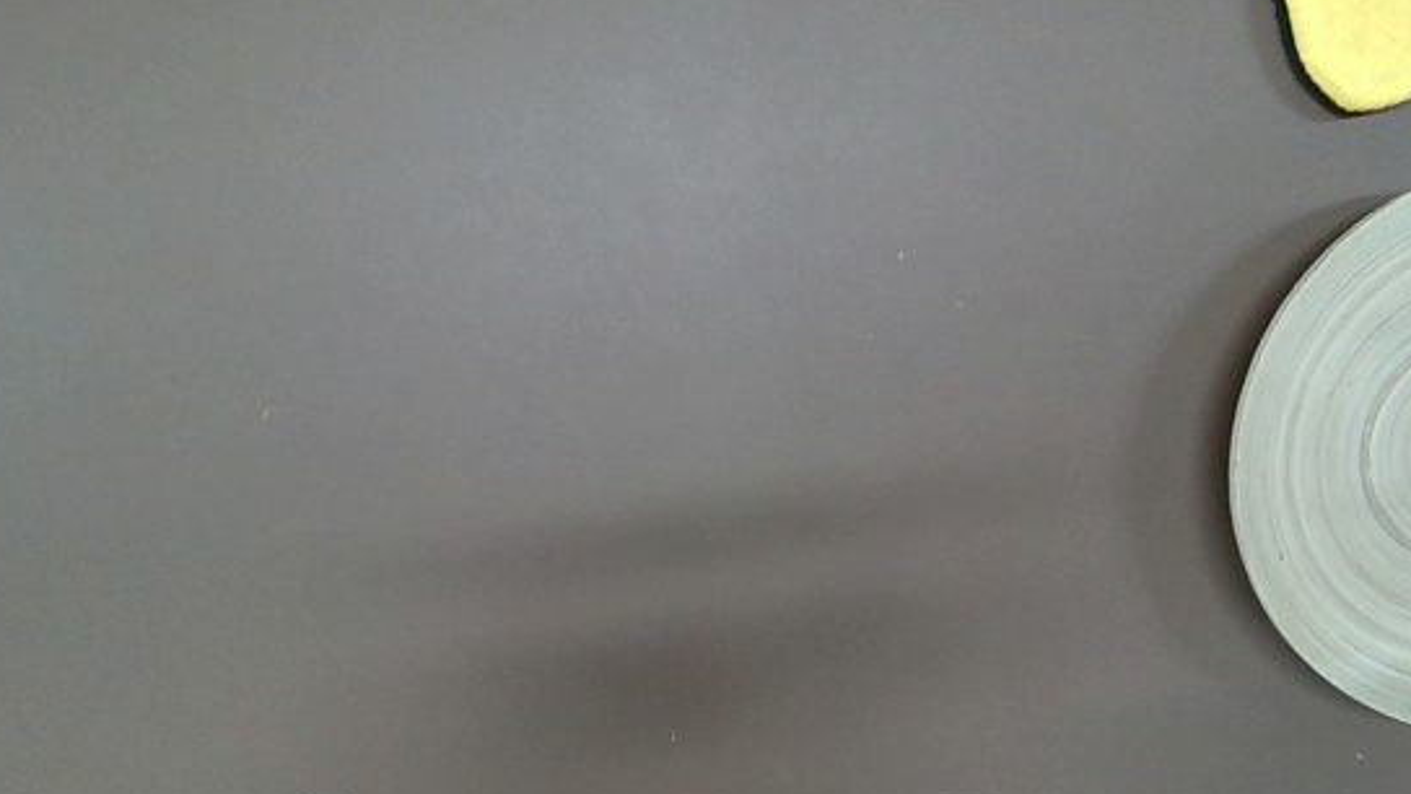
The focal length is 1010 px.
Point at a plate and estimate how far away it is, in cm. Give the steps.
Position in the image: (1388, 421)
Opposite edges: (1385, 208), (1385, 712)
Apparent size = 712 - 208 = 504 px
Physical size ~ 26.4 cm
Distance = focal length * physical size / apparent size = 1010 * 26.4 / 504 = 52.9 cm
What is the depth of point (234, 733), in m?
0.549
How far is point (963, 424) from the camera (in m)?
0.532
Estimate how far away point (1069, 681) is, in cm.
55.3
